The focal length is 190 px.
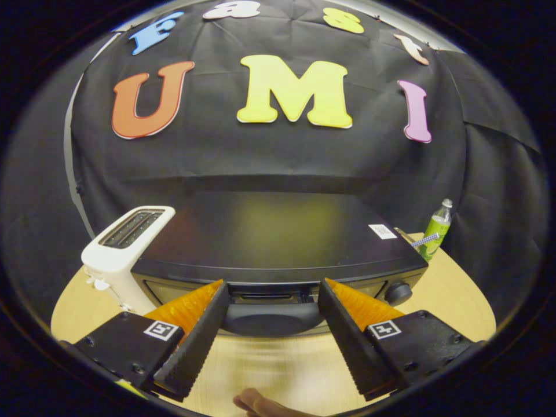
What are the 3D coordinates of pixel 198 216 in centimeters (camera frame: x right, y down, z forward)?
(-11.0, 1.2, 24.8)

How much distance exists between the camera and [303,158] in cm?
51.4

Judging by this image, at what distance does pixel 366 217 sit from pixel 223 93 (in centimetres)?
52.1

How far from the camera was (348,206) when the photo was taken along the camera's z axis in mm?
295

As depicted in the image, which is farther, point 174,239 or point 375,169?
point 375,169

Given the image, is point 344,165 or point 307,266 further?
point 344,165

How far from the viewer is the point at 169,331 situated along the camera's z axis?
5.8cm

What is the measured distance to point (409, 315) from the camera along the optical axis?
0.06 meters

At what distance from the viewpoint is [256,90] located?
448 mm

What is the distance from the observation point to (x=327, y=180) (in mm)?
535

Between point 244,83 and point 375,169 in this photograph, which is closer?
point 244,83

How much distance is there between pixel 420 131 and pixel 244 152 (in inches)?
24.99

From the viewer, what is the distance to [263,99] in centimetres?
45.8

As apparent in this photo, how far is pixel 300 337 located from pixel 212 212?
0.872 ft

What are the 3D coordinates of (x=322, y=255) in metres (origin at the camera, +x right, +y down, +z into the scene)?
(0.043, 0.052, 0.175)

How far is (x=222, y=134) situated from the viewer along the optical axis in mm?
473

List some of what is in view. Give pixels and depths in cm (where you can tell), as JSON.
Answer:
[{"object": "bottle", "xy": [432, 227], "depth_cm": 36.5}, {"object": "oven", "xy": [270, 237], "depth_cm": 20.4}, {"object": "bench", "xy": [455, 295]}, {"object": "toaster", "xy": [122, 255], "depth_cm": 18.6}]

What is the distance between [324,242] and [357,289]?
0.07 metres
